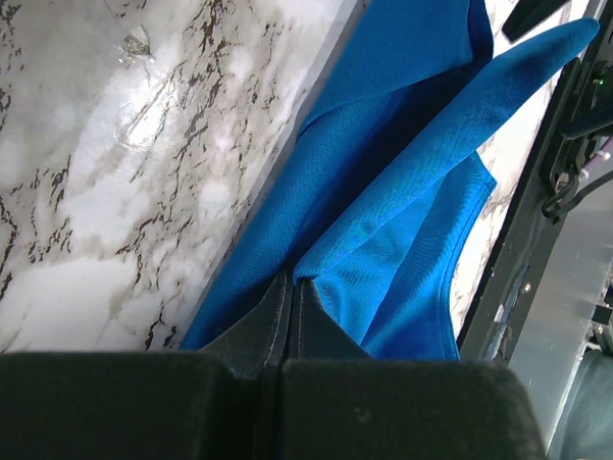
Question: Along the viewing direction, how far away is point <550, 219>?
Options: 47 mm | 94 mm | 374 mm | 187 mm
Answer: 374 mm

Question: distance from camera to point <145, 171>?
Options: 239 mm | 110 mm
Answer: 110 mm

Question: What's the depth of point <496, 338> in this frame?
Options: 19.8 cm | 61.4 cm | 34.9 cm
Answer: 34.9 cm

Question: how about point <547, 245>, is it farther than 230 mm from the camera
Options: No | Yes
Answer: Yes

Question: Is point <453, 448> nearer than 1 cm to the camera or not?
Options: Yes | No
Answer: No

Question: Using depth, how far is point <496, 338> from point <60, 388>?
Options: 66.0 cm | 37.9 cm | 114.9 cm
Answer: 37.9 cm

